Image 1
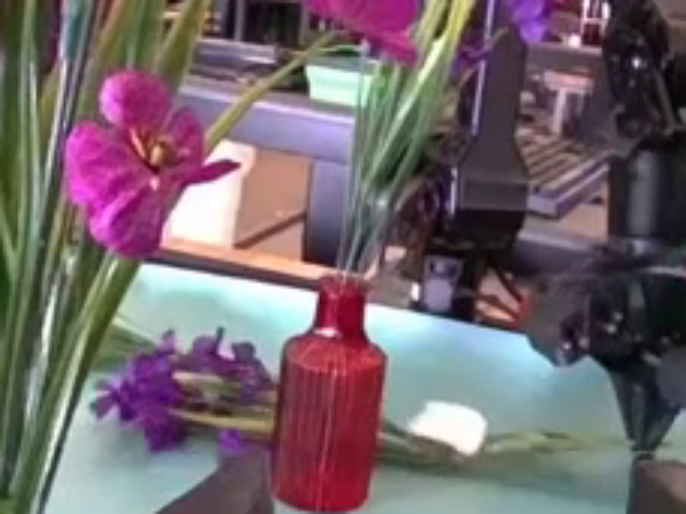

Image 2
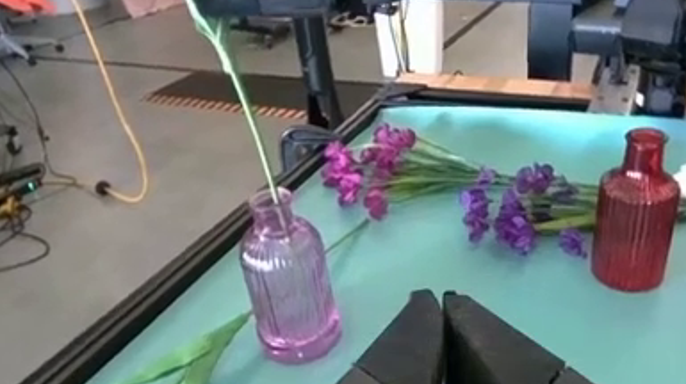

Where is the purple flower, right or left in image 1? left
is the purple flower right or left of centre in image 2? right
